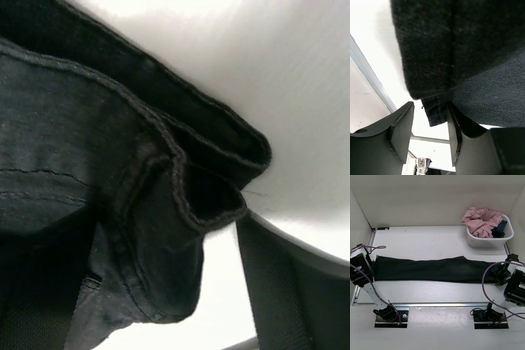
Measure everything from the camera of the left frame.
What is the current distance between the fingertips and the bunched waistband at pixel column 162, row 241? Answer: Approximately 4.0 centimeters.
